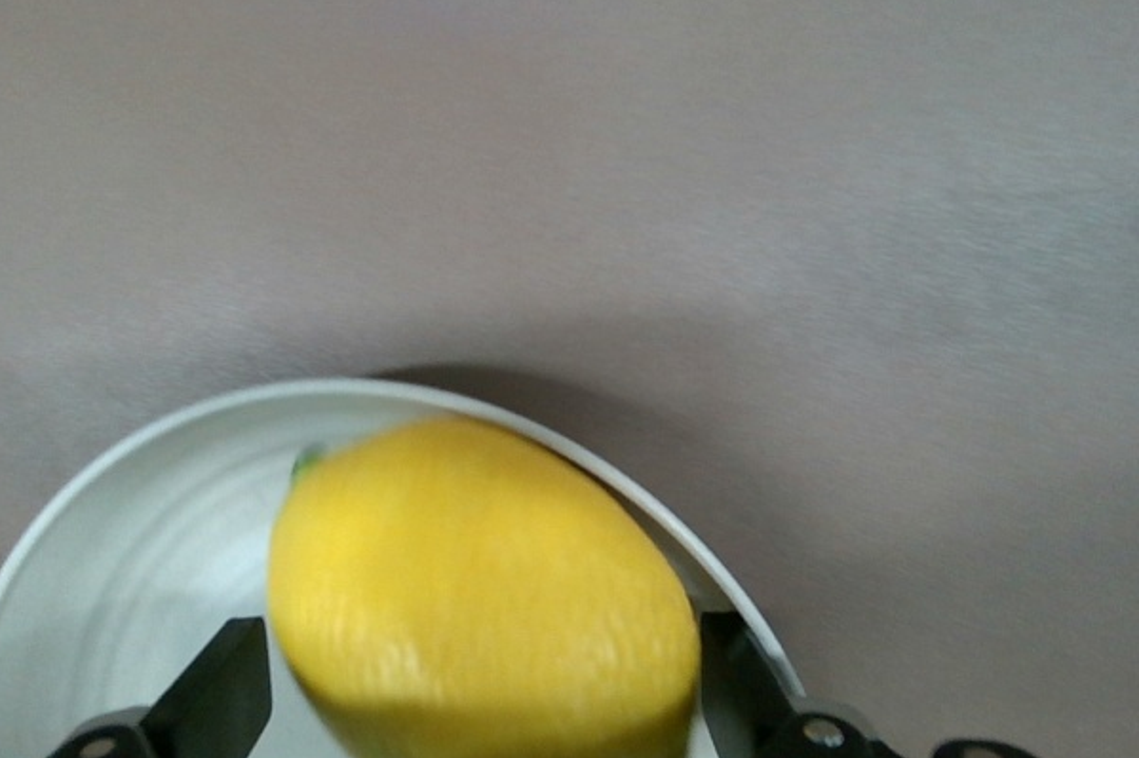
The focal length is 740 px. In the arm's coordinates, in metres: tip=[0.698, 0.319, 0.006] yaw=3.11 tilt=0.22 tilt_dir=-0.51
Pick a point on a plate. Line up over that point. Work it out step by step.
Plate: pixel (147, 551)
Going straight down, the gripper lands at: (486, 623)
Error right in the image ≈ -0.079 m
Error up in the image ≈ 0.016 m
Image right, in the arm's axes = (cos(yaw), sin(yaw)) = (cos(3.11), sin(3.11)) = (-1.000, 0.032)
Image up, in the arm's axes = (-sin(yaw), cos(yaw)) = (-0.032, -1.000)
Move = error right × image right + error up × image up = -0.079 × (-1.000, 0.032) + 0.016 × (-0.032, -1.000) = (0.078, -0.019) m
New position = tip + move = (0.698, 0.319) + (0.078, -0.019) = (0.776, 0.300) m
Length of the move = √(0.078² + (-0.019)²) = 0.080 m
Lined up to begin with (within 0.02 m)? 0.080 ≥ 0.02, so no
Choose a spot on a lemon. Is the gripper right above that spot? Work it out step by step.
Lemon: pixel (485, 629)
Going straight down, the gripper lands at: (486, 623)
Error right in the image ≈ 0.011 m
Error up in the image ≈ 0.016 m
Image right, in the arm's axes = (cos(yaw), sin(yaw)) = (cos(3.11), sin(3.11)) = (-1.000, 0.032)
Image up, in the arm's axes = (-sin(yaw), cos(yaw)) = (-0.032, -1.000)
Move = error right × image right + error up × image up = 0.011 × (-1.000, 0.032) + 0.016 × (-0.032, -1.000) = (-0.012, -0.016) m
New position = tip + move = (0.698, 0.319) + (-0.012, -0.016) = (0.686, 0.303) m
Length of the move = √((-0.012)² + (-0.016)²) = 0.02000 m
Lined up (within 0.02 m)? 0.02000 ≥ 0.02, so no
